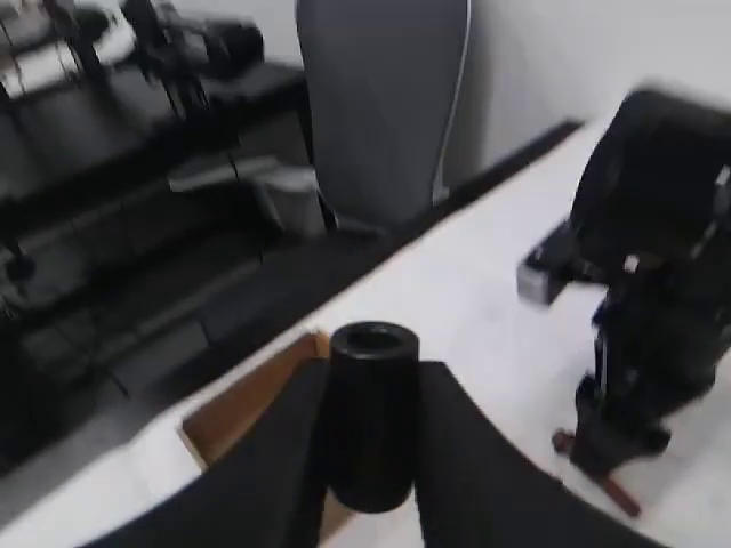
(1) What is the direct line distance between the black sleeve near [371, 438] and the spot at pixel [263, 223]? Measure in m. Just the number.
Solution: 2.28
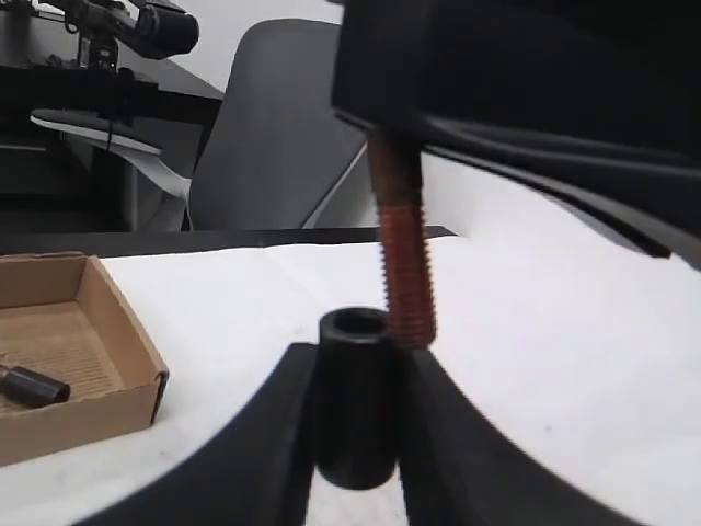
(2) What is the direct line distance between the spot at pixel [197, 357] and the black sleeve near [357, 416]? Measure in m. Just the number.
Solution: 0.34
